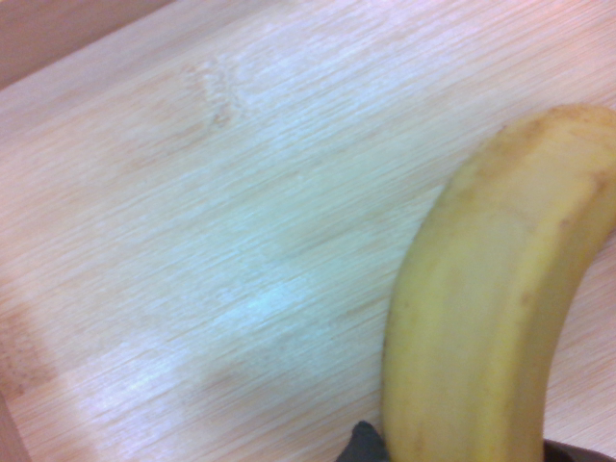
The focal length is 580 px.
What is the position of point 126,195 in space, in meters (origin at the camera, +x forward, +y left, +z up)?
(0.126, 0.039, 0.006)

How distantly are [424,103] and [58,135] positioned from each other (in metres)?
0.079

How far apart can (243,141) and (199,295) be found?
3.5cm

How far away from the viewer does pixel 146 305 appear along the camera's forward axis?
126 mm

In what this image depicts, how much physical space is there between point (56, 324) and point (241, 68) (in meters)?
0.068

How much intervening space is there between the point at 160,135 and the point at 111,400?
0.058 metres

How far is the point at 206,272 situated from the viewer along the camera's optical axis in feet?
0.412

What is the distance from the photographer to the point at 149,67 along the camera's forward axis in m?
0.126

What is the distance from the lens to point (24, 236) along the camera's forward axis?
0.127m

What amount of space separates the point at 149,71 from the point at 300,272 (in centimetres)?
5.4

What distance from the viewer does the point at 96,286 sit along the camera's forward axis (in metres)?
0.126

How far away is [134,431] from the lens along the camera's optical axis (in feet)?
0.412

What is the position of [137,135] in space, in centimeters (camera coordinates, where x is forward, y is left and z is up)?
(12.6, 3.7, 1.9)

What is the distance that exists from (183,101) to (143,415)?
0.068 meters

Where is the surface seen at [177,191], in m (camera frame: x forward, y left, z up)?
(0.126, 0.028, 0.007)

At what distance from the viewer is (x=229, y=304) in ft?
0.412

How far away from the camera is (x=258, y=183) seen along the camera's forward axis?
126 mm

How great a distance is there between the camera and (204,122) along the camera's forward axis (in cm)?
12.6
